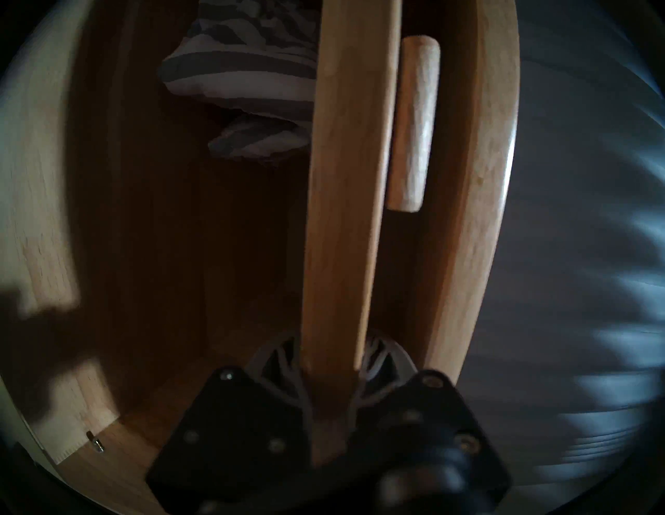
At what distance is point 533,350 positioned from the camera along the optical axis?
33.21 inches

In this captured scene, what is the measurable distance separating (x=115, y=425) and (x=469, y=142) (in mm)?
263

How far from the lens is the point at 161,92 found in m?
0.154

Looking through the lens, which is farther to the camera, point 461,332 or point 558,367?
point 558,367

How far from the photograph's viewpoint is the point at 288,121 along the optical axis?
171mm

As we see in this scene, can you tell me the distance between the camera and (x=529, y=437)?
913 mm

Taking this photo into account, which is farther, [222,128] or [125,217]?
[222,128]

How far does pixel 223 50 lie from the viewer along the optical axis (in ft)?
0.431

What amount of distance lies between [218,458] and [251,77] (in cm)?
17.5

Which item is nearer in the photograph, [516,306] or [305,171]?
[305,171]

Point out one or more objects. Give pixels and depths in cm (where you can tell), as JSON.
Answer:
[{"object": "peg handle", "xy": [413, 126]}, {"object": "shirt", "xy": [244, 72], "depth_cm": 13.5}]

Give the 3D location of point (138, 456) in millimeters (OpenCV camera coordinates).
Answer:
(-124, 132, 128)

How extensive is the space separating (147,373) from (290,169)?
0.980ft

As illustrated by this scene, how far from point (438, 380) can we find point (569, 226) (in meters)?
1.041

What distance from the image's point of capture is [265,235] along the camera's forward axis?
1.092 feet

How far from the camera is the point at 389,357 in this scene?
0.300ft

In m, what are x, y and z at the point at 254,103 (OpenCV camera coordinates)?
(-0.046, -0.094, 0.148)

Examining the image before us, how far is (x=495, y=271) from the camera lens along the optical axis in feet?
2.719
